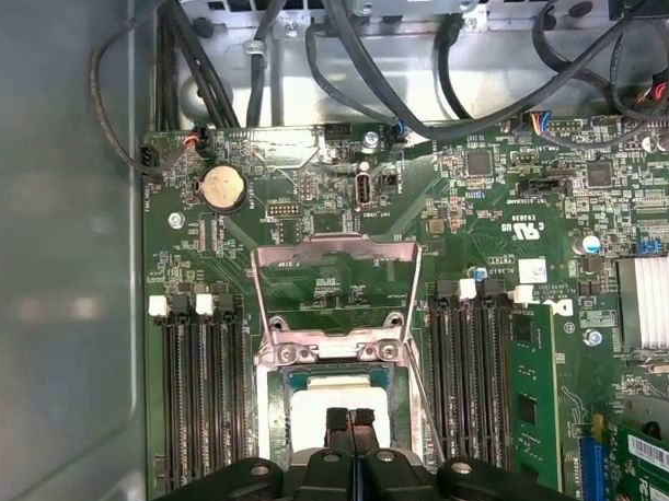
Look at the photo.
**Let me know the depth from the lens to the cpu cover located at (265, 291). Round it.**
Approximately 8 inches

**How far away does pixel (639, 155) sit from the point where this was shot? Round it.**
Approximately 8 inches

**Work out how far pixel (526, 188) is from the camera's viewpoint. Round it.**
Approximately 8 inches

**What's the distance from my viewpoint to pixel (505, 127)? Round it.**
Approximately 8 inches

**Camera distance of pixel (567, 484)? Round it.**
Approximately 8 inches

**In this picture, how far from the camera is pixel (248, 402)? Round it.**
Approximately 8 inches

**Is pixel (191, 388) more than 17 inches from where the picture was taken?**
No

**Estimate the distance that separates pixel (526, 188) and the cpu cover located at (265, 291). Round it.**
Approximately 5 inches

